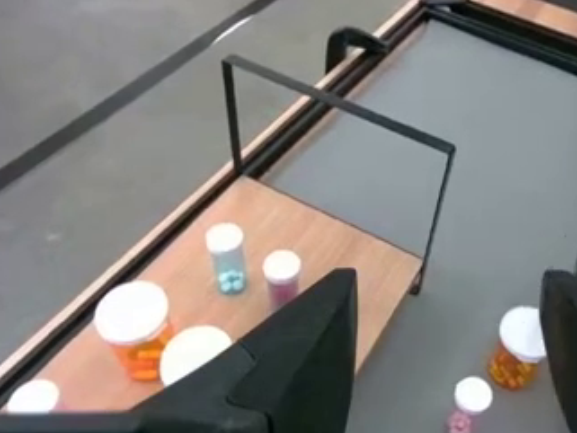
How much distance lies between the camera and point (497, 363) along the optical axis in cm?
44.4

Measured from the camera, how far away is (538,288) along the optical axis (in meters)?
0.498

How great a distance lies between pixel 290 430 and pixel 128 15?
228.3 cm

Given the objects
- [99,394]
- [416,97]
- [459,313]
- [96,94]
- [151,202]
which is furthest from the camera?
[96,94]

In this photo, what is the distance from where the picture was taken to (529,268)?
1.674ft

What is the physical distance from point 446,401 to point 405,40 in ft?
1.511

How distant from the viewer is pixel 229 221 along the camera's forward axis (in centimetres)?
51.7

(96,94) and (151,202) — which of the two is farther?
(96,94)

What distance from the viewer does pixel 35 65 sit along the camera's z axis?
2.029 m

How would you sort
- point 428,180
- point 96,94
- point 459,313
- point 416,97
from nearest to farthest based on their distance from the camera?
point 459,313 < point 428,180 < point 416,97 < point 96,94

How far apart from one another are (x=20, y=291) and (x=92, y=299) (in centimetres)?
113.6

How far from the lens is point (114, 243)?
157.9cm

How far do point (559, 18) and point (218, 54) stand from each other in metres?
1.429

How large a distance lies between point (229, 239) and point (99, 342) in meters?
0.119

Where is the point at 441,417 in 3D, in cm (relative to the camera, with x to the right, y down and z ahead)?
(11.9, 15.7, 44.4)

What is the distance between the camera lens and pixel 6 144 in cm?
182.7

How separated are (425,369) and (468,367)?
1.41 inches

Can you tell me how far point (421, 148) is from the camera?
1.998 ft

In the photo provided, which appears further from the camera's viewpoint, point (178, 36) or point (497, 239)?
point (178, 36)

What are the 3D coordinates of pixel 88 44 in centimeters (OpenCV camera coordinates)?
(-65.1, -57.9, 207.4)

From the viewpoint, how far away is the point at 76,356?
44.8 centimetres

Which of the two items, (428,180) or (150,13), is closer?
(428,180)

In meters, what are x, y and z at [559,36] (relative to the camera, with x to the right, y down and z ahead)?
(0.356, -0.237, 0.709)
